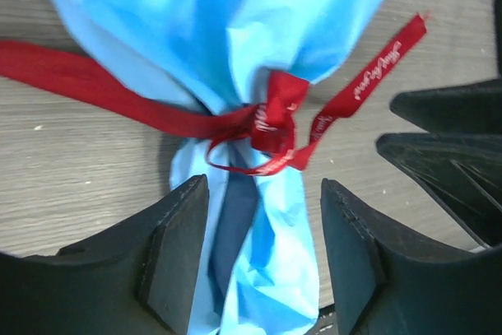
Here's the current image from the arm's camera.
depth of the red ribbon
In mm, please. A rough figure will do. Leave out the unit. 200
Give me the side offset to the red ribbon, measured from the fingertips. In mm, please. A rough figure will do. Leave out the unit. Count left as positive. +118
